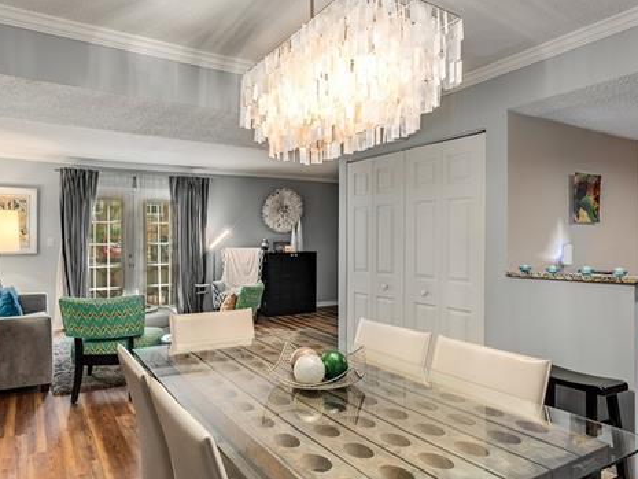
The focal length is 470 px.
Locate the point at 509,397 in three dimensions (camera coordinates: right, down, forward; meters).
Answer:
(0.69, 0.57, 1.70)

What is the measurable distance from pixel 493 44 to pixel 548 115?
2.50 ft

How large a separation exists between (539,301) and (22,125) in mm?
4798

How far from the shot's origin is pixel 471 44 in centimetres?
279

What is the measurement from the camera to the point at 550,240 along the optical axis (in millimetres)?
3381

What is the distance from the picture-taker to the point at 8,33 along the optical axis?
2319 millimetres

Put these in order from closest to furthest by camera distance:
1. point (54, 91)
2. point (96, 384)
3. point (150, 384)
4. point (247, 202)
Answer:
point (150, 384) < point (54, 91) < point (96, 384) < point (247, 202)

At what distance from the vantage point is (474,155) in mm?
3256

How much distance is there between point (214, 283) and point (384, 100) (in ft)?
19.5

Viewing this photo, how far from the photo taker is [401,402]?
165 centimetres

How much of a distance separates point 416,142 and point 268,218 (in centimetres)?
461

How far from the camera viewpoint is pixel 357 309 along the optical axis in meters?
4.19

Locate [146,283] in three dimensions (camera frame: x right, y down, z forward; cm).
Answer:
(-266, 68, 702)

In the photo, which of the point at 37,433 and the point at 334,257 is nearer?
the point at 37,433

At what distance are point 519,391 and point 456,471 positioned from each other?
0.67 m

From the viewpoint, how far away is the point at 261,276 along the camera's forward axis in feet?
24.9

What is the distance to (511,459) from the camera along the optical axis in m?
1.23

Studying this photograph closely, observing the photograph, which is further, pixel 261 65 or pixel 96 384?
pixel 96 384

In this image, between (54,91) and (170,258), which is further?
(170,258)

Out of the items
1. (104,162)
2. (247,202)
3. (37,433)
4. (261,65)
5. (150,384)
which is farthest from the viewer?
(247,202)

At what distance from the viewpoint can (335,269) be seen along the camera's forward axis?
28.8 ft

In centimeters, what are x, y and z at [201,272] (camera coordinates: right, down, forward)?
(-189, 53, 732)

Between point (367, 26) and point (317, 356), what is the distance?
1240 mm
